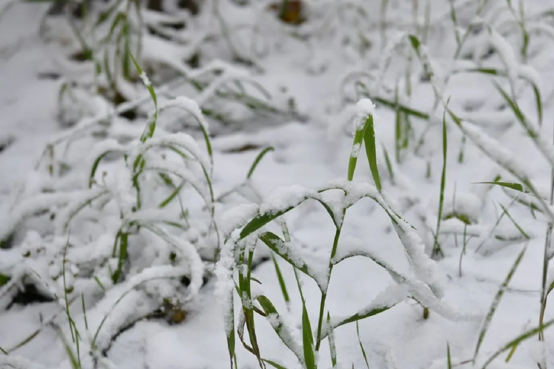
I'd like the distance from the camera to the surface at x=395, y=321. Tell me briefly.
Estimated at 54.9 cm.
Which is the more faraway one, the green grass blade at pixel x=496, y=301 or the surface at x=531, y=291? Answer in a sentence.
The surface at x=531, y=291 is more distant.
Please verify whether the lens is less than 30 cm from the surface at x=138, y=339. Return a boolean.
false
